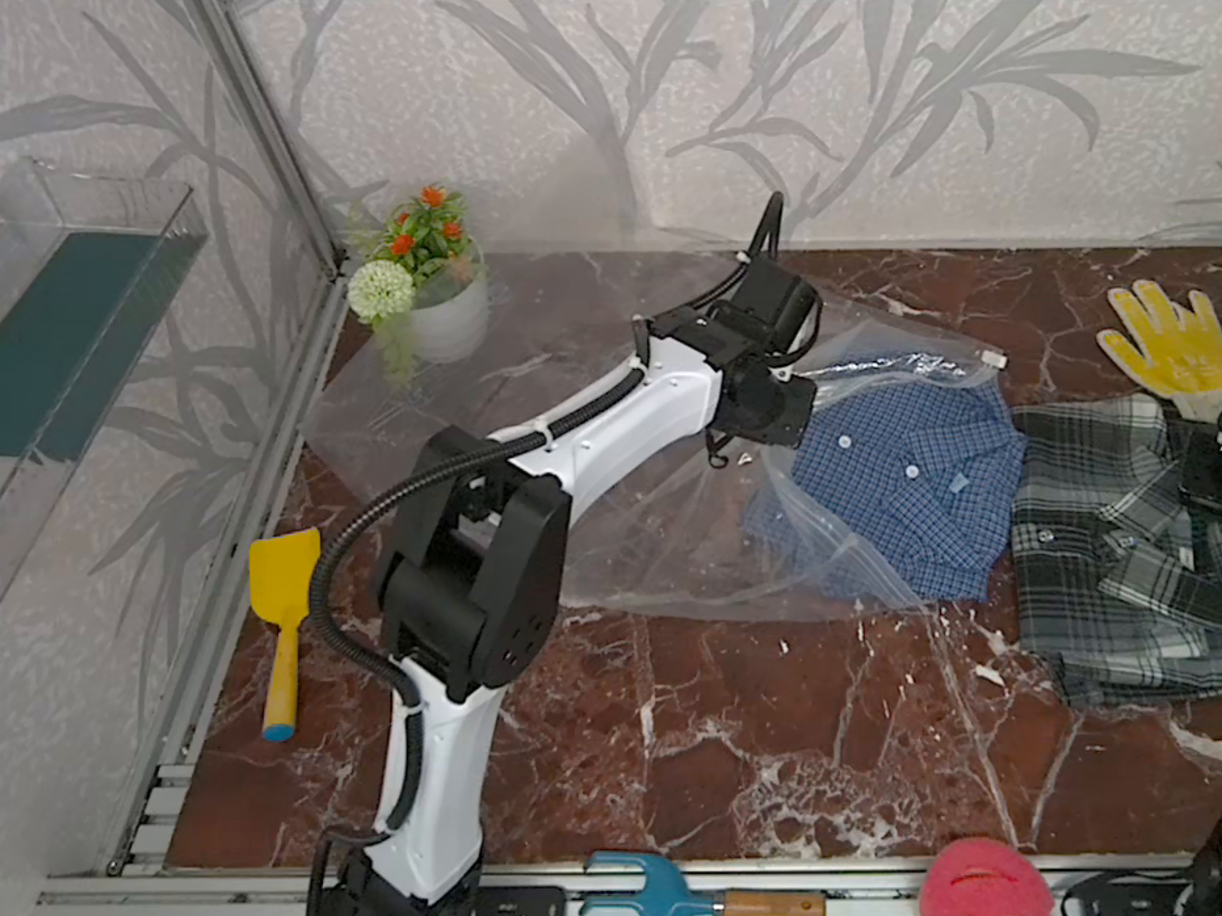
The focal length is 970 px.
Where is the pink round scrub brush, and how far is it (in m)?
(987, 908), 0.733 m
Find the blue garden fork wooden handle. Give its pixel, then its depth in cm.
(671, 910), 74.5 cm
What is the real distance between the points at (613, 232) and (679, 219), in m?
0.087
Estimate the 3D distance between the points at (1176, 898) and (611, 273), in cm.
85.4
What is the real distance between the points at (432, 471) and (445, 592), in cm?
8.0
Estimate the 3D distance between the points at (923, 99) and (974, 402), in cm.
35.3
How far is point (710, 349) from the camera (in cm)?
68.8
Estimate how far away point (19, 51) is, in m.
0.757
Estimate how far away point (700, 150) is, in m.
1.158
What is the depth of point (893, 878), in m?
0.803
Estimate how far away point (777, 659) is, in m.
0.901
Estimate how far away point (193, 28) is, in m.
0.982
